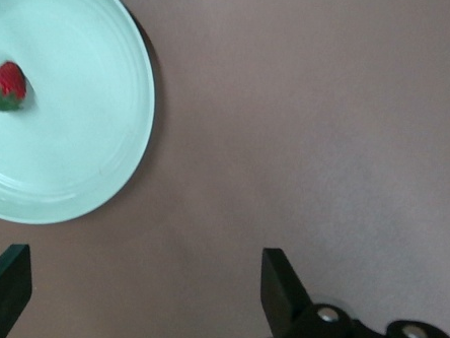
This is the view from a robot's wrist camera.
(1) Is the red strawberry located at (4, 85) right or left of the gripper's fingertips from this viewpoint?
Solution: left
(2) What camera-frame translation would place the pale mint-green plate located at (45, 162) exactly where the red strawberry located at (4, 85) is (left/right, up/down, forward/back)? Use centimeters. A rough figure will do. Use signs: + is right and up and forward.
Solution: -2, 6, -3
